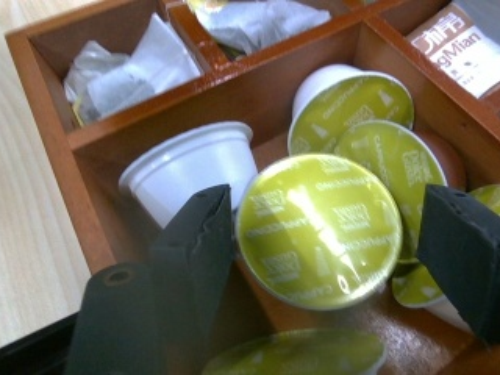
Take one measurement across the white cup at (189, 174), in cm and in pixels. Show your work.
Physical size ≈ 4.6 cm
Edge pixels: (124, 192), (254, 158)
Size in the image = √((254 - 124)² + (192 - 158)²) = 134 px
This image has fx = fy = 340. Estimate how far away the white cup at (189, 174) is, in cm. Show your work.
Distance from the camera = focal length × physical size / size in the image = 340 × 4.6 / 134 = 11.7 cm
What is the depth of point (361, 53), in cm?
15.0
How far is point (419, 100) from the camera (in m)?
0.133
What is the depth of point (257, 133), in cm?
15.7
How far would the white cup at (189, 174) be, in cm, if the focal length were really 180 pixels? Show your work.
Distance from the camera = focal length × physical size / size in the image = 180 × 4.6 / 134 = 6.2 cm
